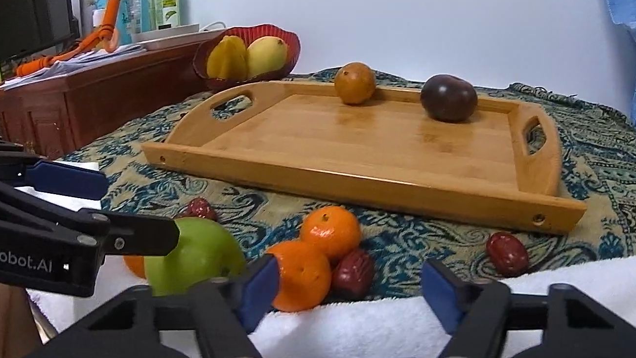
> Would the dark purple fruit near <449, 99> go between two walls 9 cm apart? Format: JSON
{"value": true}
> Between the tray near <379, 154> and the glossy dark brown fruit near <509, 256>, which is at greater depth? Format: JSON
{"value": "tray"}
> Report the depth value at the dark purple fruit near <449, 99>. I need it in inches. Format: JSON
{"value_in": 15.1}
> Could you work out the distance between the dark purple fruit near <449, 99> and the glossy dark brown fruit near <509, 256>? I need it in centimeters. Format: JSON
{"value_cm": 22.9}
